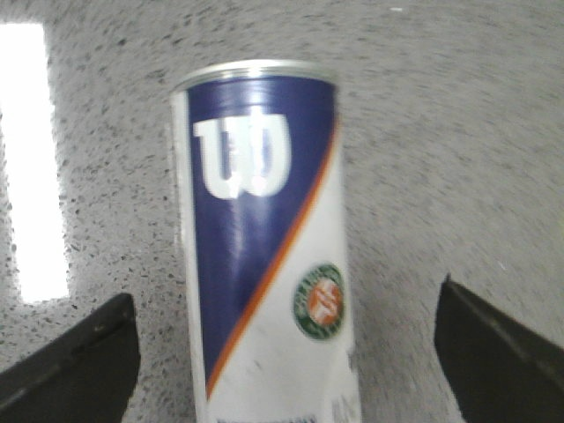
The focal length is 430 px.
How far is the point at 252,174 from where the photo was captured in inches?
6.18

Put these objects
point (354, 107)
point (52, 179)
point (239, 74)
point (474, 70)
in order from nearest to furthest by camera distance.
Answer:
point (239, 74) < point (52, 179) < point (354, 107) < point (474, 70)

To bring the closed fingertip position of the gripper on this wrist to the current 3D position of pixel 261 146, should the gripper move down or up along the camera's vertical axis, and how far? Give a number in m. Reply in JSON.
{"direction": "up", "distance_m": 0.052}

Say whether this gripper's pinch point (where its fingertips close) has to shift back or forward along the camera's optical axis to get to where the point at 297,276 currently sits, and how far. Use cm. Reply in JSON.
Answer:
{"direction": "forward", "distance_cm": 4.7}

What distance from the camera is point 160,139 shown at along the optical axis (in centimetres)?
21.8

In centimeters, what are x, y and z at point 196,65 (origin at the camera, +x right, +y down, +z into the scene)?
(-4.2, -7.0, 22.4)

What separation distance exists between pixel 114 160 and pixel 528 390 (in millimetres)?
191

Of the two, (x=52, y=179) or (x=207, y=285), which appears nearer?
(x=207, y=285)

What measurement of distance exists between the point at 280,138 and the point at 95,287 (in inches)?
4.72

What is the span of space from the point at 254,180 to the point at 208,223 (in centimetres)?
2.4

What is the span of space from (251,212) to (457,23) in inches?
8.08

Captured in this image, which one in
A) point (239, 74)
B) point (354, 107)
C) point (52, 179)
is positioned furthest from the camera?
point (354, 107)

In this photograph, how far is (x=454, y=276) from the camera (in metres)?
0.270

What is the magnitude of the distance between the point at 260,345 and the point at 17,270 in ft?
0.395

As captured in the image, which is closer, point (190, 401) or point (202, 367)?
point (202, 367)

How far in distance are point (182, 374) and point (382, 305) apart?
4.62 inches

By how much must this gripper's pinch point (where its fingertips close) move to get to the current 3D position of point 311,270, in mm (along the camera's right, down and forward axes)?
(9, -6, 49)

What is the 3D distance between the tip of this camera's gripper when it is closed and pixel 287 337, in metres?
0.049

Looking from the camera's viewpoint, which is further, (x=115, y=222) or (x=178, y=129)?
(x=115, y=222)

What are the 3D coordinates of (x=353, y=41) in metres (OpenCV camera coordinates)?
(0.043, -0.092, 0.252)

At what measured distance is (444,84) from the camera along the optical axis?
0.890 ft

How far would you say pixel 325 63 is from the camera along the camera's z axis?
247mm

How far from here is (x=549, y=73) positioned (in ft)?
0.976

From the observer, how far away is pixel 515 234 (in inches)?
11.25

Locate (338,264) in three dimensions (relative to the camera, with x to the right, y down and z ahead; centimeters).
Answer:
(2.4, 2.6, 17.5)

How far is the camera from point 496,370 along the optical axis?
8.7 centimetres

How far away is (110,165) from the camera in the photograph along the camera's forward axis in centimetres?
21.1
